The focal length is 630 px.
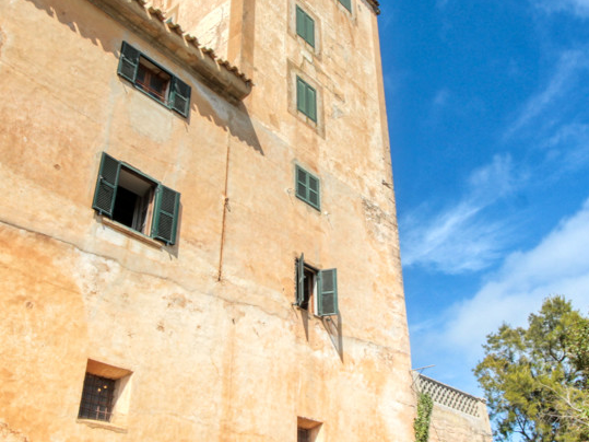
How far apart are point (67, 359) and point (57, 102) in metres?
4.13

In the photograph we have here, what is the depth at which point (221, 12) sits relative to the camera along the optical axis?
15742mm

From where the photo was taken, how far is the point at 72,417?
841 centimetres

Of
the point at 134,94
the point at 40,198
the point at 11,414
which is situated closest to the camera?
the point at 11,414

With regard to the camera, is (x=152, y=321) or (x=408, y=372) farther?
(x=408, y=372)

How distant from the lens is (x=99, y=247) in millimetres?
9676

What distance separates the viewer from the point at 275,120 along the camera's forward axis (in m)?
14.6

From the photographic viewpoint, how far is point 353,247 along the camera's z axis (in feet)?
50.0

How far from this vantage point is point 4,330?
8.18 metres

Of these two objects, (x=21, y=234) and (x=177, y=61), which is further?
(x=177, y=61)

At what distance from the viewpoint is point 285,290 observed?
12752 millimetres

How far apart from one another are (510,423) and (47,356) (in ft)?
89.2

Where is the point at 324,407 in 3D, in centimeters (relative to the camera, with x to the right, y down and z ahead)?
(57, 372, 1241)

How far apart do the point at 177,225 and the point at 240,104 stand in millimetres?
3913

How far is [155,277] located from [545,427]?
2491 centimetres

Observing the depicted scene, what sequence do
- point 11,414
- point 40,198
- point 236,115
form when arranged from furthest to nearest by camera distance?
point 236,115
point 40,198
point 11,414

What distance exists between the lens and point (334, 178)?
1572 centimetres

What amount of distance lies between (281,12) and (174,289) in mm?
9098

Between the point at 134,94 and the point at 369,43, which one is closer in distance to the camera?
the point at 134,94

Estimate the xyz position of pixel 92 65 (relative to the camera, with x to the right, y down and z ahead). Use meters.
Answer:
(-3.51, -2.69, 10.93)

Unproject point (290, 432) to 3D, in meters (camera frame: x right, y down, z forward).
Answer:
(-0.09, 3.89, 11.39)

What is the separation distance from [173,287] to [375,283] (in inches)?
250

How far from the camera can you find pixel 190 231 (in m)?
11.3
